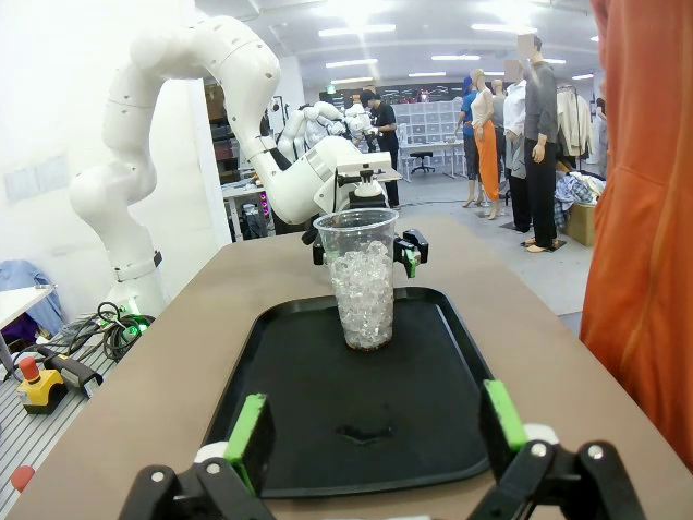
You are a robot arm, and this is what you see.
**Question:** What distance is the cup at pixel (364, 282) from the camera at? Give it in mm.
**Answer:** about 402 mm

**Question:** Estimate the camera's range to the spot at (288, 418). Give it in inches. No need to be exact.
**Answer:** about 13 in

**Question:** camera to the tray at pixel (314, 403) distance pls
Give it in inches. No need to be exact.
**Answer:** about 14 in

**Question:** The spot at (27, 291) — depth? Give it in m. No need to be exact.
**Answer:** about 0.94 m

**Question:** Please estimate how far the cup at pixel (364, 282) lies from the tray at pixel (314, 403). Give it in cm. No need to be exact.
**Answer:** about 13 cm

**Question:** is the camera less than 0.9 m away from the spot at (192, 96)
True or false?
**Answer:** false

